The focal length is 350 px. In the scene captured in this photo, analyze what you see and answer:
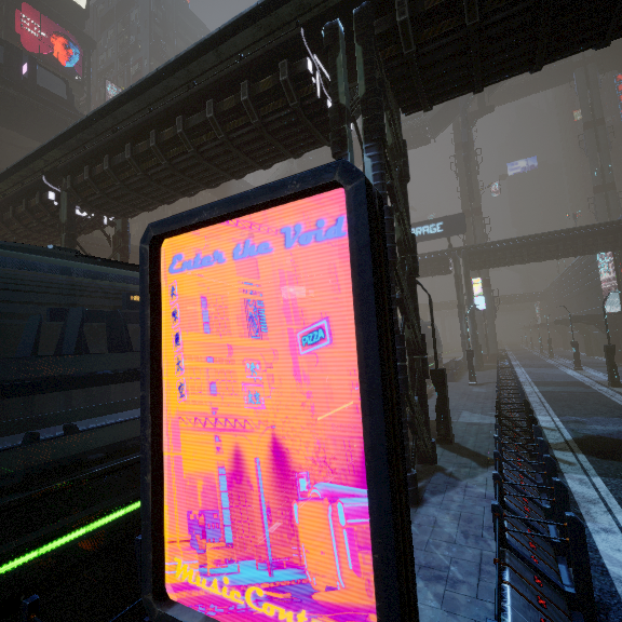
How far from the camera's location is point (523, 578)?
171 inches

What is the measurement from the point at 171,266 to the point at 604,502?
954 cm

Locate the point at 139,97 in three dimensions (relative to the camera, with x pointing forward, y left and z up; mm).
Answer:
(11236, 5745, 7138)

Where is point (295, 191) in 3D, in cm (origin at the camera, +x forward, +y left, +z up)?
(260, 12, 91)

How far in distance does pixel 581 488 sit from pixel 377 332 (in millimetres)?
9046

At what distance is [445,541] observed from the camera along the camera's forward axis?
6.27 meters

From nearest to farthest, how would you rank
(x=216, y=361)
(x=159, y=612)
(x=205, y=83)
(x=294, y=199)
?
1. (x=294, y=199)
2. (x=159, y=612)
3. (x=216, y=361)
4. (x=205, y=83)

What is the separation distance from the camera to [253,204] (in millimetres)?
2785

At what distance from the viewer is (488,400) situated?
19.3 metres

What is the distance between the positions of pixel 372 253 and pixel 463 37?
8540mm

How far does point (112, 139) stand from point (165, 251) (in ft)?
39.3

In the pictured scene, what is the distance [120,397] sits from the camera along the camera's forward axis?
1641 centimetres

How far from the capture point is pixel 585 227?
30.2 metres

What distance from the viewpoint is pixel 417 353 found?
33.1ft

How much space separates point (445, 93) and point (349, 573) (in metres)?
11.3

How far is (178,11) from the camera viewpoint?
55733mm

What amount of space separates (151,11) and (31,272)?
47.7 m

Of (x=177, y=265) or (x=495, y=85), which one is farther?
(x=495, y=85)

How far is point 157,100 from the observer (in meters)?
11.5

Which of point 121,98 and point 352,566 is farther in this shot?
point 121,98

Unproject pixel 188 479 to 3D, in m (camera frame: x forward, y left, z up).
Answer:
(5.49, 1.97, -2.69)

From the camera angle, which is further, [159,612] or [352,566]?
[352,566]

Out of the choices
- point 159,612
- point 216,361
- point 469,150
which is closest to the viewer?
point 159,612
